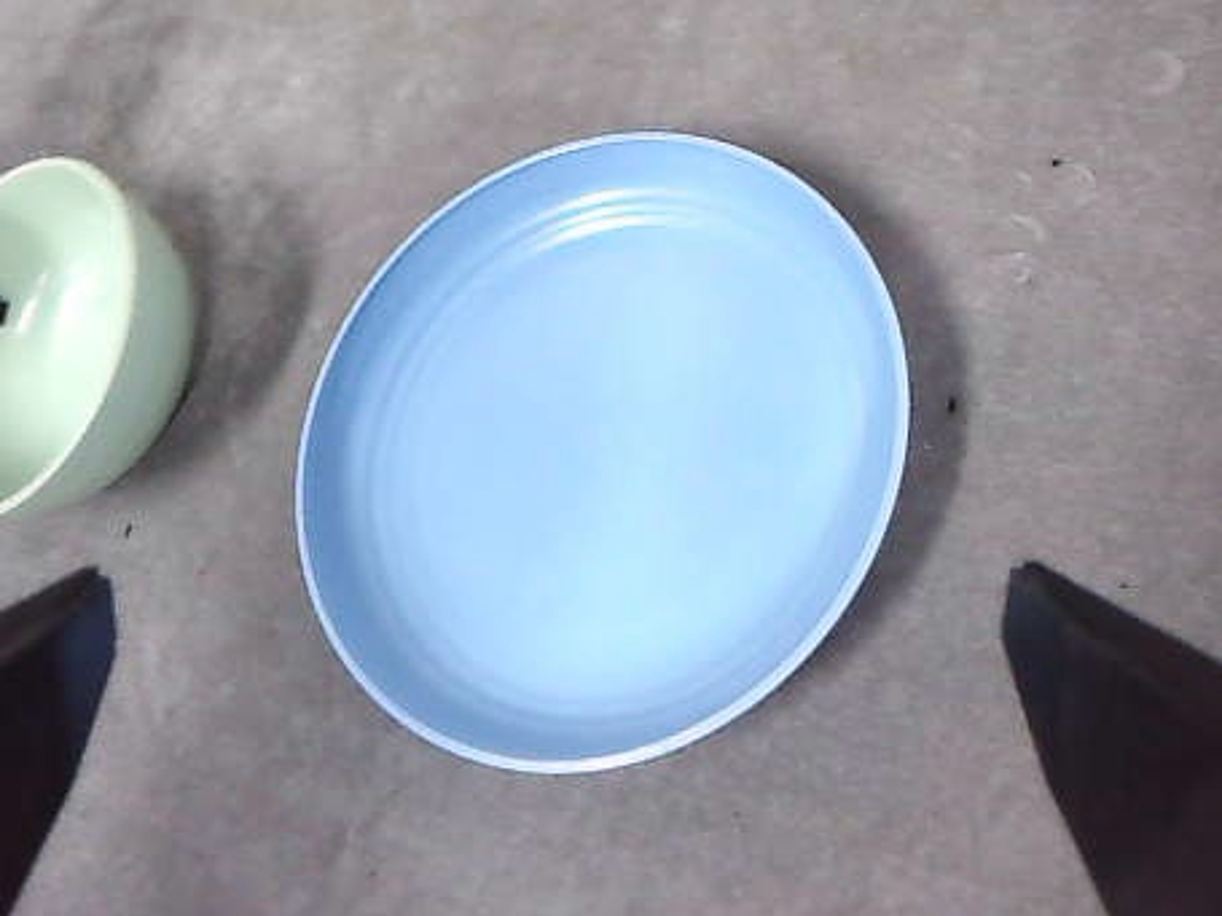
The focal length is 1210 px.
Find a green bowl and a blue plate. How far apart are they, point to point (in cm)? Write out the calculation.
Green bowl: pixel (41, 347), depth: about 50.1 cm
Blue plate: pixel (605, 452), depth: about 37.7 cm
Offset across the image: about 23.0 cm
Depth offset = 50.1 - 37.7 = 12.4 cm
Distance = sqrt(offset across the image^2 + depth offset^2) = sqrt(23.0^2 + 12.4^2) = 26.1 cm
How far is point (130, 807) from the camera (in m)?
0.40
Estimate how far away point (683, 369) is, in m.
0.38
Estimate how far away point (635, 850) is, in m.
0.33
